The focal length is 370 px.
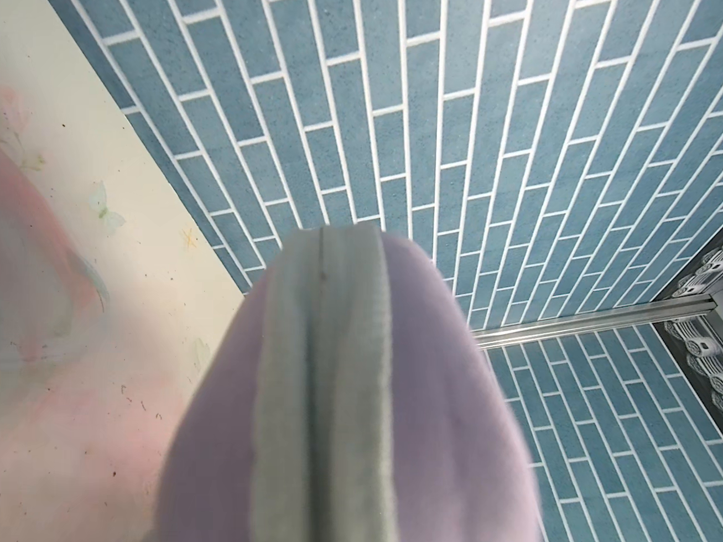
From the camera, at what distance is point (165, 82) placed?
37.4 centimetres

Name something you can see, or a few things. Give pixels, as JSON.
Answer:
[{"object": "sleeve", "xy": [455, 444]}]

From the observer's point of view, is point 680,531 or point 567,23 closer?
point 567,23

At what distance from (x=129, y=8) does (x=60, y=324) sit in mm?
263

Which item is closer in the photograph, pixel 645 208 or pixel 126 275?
pixel 126 275

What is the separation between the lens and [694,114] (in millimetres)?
481

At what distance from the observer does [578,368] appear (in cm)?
81.9

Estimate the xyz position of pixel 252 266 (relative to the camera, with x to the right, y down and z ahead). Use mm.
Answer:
(-179, -5, 596)

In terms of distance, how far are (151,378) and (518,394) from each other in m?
0.720

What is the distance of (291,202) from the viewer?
0.511 meters

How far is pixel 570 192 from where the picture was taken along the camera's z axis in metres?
0.561

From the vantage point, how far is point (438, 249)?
62.3 cm

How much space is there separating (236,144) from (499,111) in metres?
0.310

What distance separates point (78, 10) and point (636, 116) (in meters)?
0.602

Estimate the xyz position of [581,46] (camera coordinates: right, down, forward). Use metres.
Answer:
(0.225, -0.216, 0.404)

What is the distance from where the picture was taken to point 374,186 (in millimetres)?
507

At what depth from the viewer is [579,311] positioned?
2.773 ft

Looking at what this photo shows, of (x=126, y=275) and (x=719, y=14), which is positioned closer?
(x=126, y=275)
